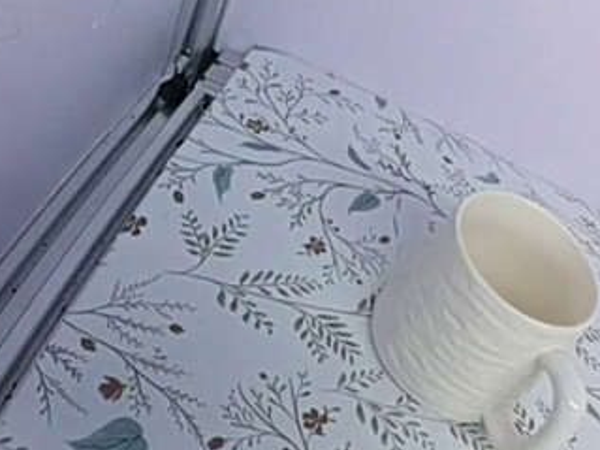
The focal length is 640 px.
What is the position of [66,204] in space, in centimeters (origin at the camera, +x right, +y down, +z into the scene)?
(-13.9, -1.2, 36.5)

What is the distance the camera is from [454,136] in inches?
20.47

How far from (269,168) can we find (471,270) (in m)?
0.172

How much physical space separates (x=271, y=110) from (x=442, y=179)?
13.7cm

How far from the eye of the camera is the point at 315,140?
0.446m

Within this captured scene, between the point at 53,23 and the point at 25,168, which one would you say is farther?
the point at 25,168

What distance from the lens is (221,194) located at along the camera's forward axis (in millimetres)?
377

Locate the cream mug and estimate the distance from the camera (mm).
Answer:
(488, 305), 275 mm

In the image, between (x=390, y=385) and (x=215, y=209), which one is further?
(x=215, y=209)

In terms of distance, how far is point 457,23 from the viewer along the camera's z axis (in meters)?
0.464

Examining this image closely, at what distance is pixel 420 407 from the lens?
32.2 cm

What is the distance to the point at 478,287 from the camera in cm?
27.5

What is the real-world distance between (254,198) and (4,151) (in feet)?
0.499

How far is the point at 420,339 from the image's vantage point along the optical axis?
1.001ft

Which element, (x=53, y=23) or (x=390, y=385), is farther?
(x=390, y=385)

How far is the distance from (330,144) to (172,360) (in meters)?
0.215

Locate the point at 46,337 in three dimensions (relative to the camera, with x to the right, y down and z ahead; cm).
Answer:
(-11.7, 5.2, 27.6)

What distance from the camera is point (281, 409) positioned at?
0.295 meters
